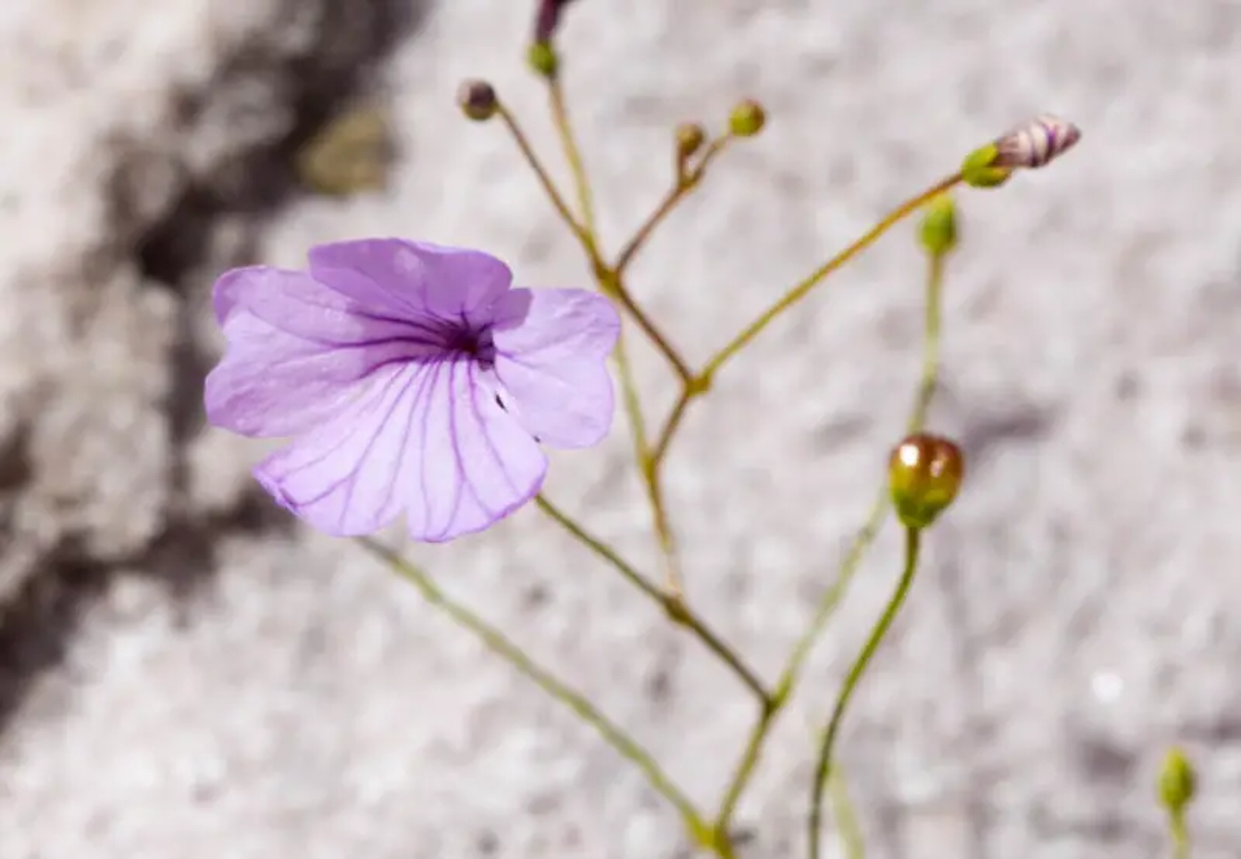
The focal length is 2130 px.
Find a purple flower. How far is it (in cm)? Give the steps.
Location: (408, 382)
Opposite edges: (210, 376), (610, 394)
Span in pixels = √((610 − 210)² + (394 − 376)²) = 400 px
Actual span ≈ 2.5 cm
Distance from the camera = focal length × actual span ÷ span in pixels = 2130 × 2.5 ÷ 400 = 13.3 cm
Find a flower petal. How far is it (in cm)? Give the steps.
Location: (410, 459)
Opposite edges: (258, 478), (534, 444)
Span in pixels = √((534 − 258)² + (478 − 444)²) = 278 px
Actual span ≈ 1.8 cm
Distance from the camera = focal length × actual span ÷ span in pixels = 2130 × 1.8 ÷ 278 = 13.8 cm
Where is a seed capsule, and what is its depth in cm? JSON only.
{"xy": [925, 478], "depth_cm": 12.8}
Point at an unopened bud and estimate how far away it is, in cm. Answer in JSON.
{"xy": [1019, 151], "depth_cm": 12.9}
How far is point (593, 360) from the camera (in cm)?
12.7
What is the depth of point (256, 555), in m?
0.209
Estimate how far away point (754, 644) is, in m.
0.201
